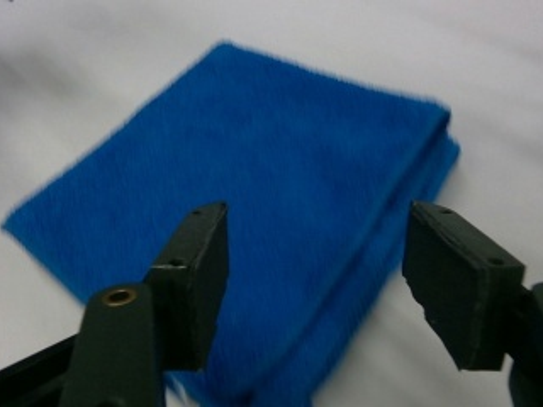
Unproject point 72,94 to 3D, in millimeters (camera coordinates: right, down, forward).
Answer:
(-136, -75, 256)

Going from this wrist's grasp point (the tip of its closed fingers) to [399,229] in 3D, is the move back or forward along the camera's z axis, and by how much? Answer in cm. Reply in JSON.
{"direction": "forward", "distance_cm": 4.4}

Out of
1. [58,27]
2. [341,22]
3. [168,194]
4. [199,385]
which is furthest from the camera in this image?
[58,27]

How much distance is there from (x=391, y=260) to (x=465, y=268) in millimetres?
80

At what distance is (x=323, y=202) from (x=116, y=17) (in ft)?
0.825

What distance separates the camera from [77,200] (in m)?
0.186

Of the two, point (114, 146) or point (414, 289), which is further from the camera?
point (114, 146)

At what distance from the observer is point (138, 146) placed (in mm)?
204

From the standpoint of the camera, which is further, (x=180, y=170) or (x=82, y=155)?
(x=82, y=155)

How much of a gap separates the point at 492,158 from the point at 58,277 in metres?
0.207

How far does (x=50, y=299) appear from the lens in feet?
0.568

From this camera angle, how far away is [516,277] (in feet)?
0.218

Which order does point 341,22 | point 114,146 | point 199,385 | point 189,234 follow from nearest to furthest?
point 189,234, point 199,385, point 114,146, point 341,22

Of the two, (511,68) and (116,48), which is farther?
(116,48)

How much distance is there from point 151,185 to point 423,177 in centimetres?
13.2

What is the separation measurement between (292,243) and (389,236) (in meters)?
0.041

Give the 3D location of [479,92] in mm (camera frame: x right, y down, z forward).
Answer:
(114, -61, 197)

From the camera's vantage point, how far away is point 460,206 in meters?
0.163

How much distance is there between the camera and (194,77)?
22.8 centimetres

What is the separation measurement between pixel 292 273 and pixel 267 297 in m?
0.014

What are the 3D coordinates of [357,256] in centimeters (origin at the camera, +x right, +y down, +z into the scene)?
(3.5, 2.2, 15.0)

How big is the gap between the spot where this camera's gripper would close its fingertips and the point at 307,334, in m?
0.049

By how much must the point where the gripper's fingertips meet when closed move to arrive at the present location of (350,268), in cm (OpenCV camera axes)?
(1.9, 2.0, 3.6)

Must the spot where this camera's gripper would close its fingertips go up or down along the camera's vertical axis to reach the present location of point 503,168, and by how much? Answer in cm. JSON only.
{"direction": "up", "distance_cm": 2.3}

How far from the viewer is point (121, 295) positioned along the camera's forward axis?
68 mm

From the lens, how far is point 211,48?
0.238 metres

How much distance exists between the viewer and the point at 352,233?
0.155 m
